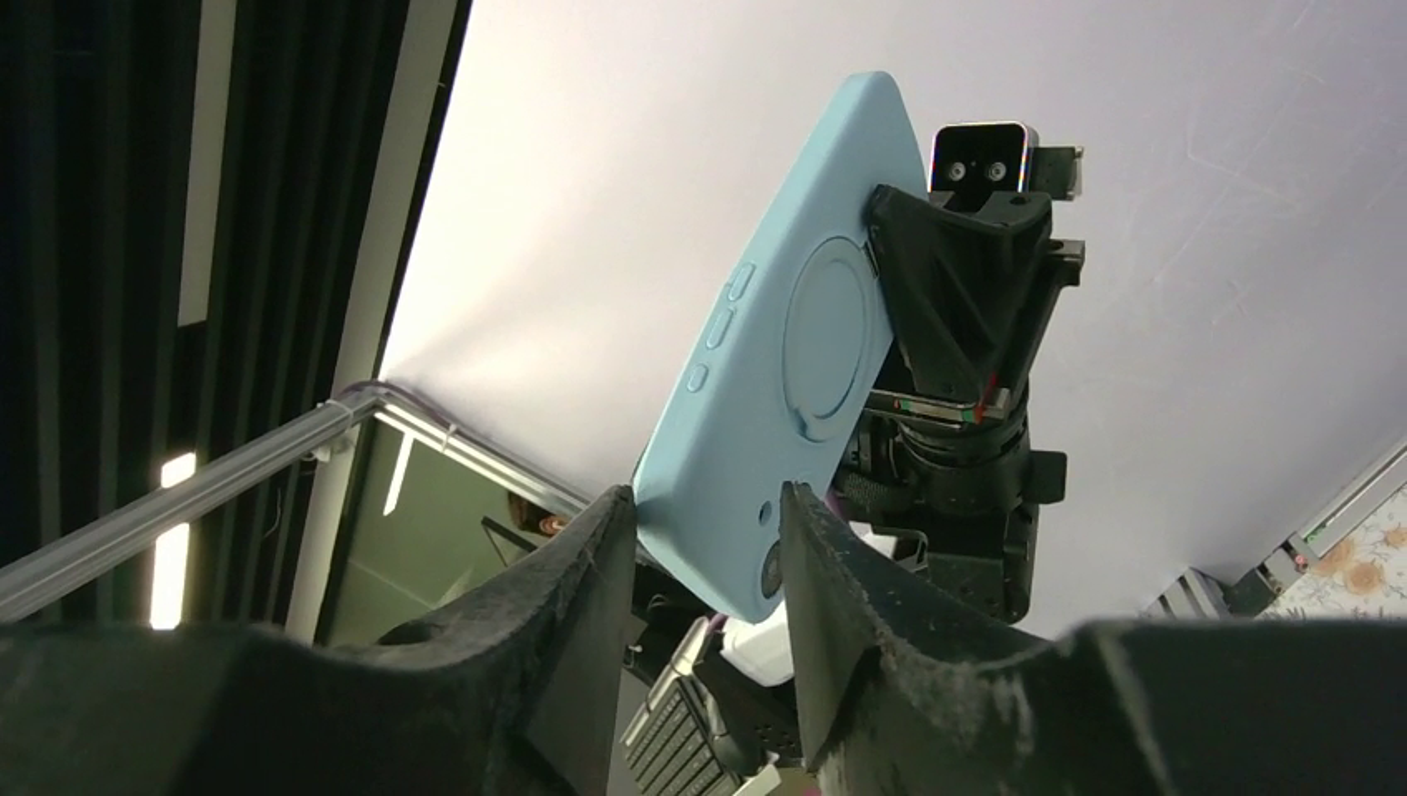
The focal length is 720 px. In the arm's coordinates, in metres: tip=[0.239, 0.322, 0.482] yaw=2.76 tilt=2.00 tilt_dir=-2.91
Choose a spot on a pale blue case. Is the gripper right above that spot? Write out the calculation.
Pale blue case: pixel (774, 385)
Going straight down, the gripper lands at: (706, 494)
Gap right in the image ≈ 0.032 m
Gap up in the image ≈ 0.023 m
Image right, in the arm's axes = (cos(yaw), sin(yaw)) = (cos(2.76), sin(2.76)) = (-0.928, 0.372)
Image up, in the arm's axes = (-sin(yaw), cos(yaw)) = (-0.372, -0.928)
Move = gap right × image right + gap up × image up = 0.032 × (-0.928, 0.372) + 0.023 × (-0.372, -0.928) = (-0.038, -0.009) m
Target = tip + move = (0.239, 0.322) + (-0.038, -0.009) = (0.201, 0.313) m
Distance to move = √((-0.038)² + (-0.009)²) = 0.039 m
Lined up (within 0.02 m)? 0.039 ≥ 0.02, so no
